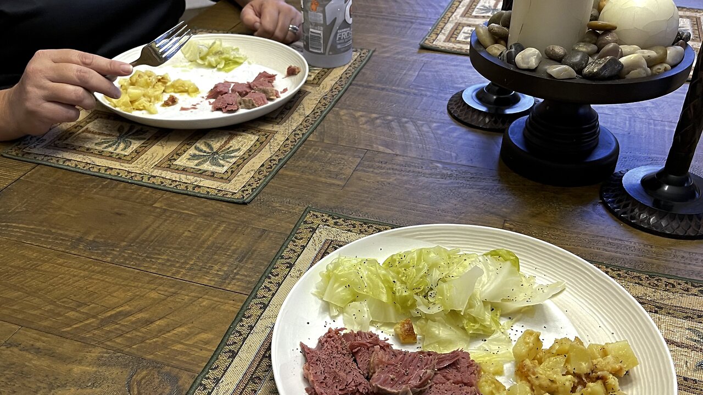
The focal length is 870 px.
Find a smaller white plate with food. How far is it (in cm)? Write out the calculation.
Position in the image: (210, 82)
Endpoints: (100, 101), (306, 65)
Span in the image = sqrt((306 - 100)^2 + (101 - 65)^2) = 209 px
Real span: about 24.2 cm
Distance from the camera = focal length * real span / span in the image = 870 * 24.2 / 209 = 100.7 cm
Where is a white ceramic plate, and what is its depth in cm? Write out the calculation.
Position in the image: (211, 77)
Endpoints: (106, 106), (304, 60)
Span in the image = sqrt((304 - 106)^2 + (106 - 60)^2) = 203 px
Real span: about 24.4 cm
Distance from the camera = focal length * real span / span in the image = 870 * 24.4 / 203 = 104.6 cm
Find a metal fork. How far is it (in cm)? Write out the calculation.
Position in the image: (162, 47)
Endpoints: (110, 80), (189, 29)
Span in the image = sqrt((189 - 110)^2 + (80 - 29)^2) = 94 px
Real span: about 10.7 cm
Distance from the camera = focal length * real span / span in the image = 870 * 10.7 / 94 = 99.0 cm
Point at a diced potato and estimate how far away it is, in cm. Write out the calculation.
Position in the image: (148, 90)
Endpoints: (106, 99), (194, 84)
Span in the image = sqrt((194 - 106)^2 + (99 - 84)^2) = 89 px
Real span: about 10.1 cm
Distance from the camera = focal length * real span / span in the image = 870 * 10.1 / 89 = 98.7 cm
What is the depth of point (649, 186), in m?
0.84
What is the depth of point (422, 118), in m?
0.98
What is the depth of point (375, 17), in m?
1.24
